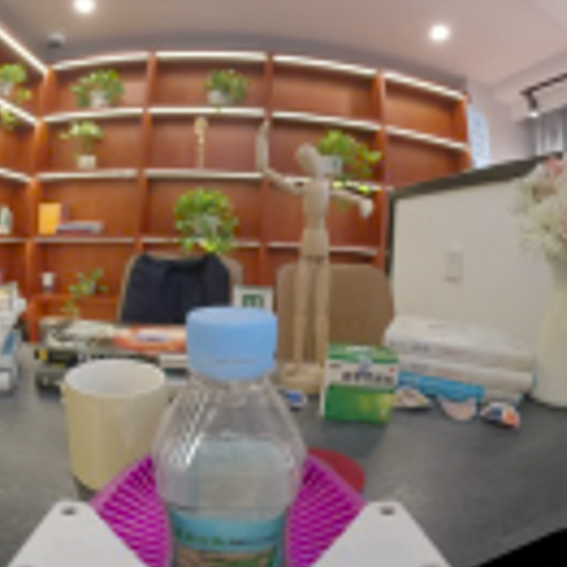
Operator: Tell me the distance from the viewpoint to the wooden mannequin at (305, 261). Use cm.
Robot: about 49.7 centimeters
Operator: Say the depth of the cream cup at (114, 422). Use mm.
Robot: about 229 millimeters
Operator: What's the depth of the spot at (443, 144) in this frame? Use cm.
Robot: about 250.9 centimeters
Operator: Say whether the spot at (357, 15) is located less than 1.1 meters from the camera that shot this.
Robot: no
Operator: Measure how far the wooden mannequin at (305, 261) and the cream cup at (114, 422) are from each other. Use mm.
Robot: about 328 millimeters
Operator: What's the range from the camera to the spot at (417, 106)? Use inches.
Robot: about 99.9 inches
